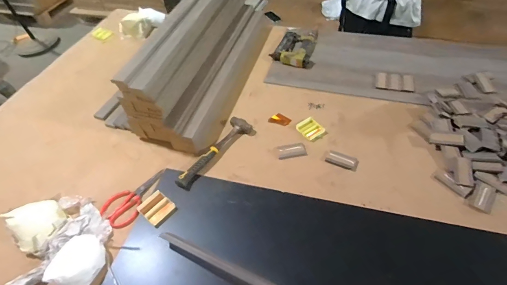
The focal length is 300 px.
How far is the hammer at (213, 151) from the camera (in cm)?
84.9
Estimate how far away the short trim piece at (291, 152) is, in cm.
85.1
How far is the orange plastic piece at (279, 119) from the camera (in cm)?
94.8
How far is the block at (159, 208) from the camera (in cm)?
76.6
